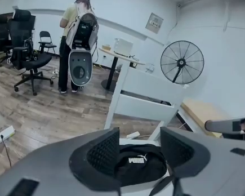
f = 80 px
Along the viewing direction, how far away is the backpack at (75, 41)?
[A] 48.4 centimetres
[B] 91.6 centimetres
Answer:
[B]
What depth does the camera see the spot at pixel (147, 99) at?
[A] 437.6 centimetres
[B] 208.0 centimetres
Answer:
[B]
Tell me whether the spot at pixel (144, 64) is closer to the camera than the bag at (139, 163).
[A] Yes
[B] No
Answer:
[B]
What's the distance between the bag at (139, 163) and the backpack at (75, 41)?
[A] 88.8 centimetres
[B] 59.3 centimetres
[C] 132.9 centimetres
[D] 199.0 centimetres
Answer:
[C]
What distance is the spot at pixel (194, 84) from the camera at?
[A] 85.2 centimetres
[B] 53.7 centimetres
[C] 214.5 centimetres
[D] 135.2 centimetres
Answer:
[D]
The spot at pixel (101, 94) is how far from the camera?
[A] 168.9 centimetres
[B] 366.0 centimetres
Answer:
[A]
